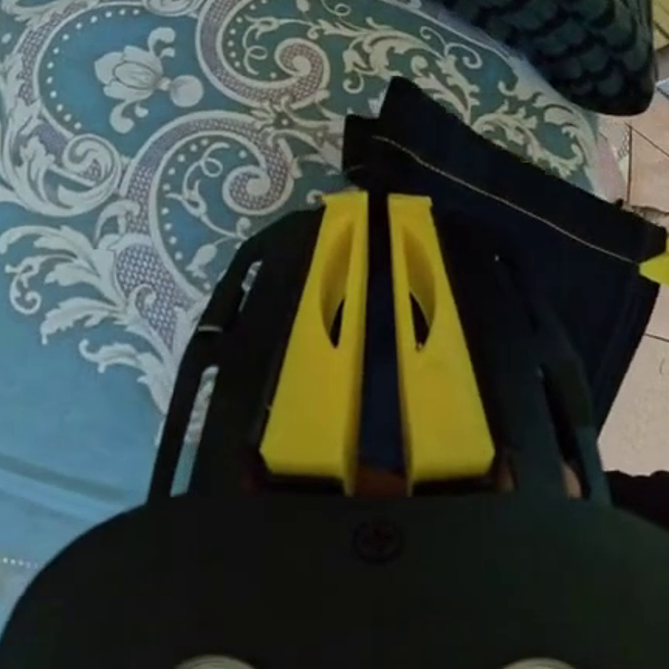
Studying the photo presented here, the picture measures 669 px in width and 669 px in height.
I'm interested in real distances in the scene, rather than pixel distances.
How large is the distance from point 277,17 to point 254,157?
106 mm

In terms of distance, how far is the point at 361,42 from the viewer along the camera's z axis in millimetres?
263

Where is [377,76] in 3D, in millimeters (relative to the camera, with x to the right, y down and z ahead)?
(28, -180, 269)

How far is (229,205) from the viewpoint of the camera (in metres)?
0.255

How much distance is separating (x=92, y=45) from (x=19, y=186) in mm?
101

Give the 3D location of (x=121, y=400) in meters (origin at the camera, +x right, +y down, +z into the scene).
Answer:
(-0.127, 0.045, 0.251)

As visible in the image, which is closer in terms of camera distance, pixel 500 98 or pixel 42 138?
pixel 42 138

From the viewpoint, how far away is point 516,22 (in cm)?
24.9

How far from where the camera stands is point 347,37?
260 millimetres

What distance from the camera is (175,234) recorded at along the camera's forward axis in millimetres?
248

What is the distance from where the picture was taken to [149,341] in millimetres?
251

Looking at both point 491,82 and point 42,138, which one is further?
point 491,82

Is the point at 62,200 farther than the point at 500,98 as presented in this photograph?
No

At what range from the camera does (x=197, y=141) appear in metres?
0.244

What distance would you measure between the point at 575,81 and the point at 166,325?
0.364 meters

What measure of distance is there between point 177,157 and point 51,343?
0.136 meters

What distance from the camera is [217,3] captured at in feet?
0.762

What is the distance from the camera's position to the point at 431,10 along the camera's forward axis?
0.276m

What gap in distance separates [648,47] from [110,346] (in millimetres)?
442

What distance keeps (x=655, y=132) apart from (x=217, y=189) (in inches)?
73.88

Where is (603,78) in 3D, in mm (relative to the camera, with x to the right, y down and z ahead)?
(218, -196, 263)
